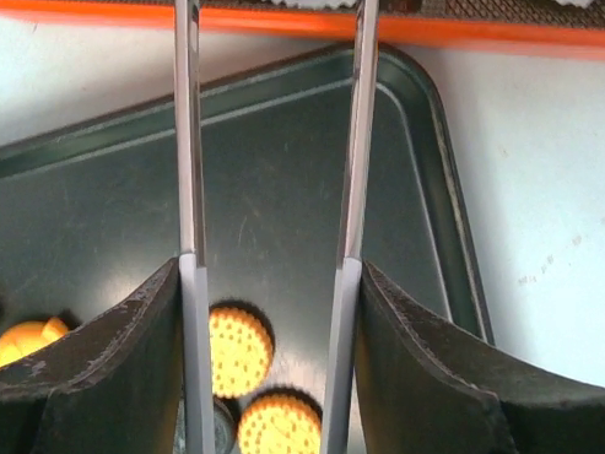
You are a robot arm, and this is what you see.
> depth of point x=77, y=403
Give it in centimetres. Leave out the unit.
6
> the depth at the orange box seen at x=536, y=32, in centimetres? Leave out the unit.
19
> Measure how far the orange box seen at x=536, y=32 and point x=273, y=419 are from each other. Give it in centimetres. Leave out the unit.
22
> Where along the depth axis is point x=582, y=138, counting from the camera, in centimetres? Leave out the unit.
25
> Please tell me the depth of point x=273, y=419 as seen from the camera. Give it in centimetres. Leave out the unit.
29
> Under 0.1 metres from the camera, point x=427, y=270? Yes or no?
No
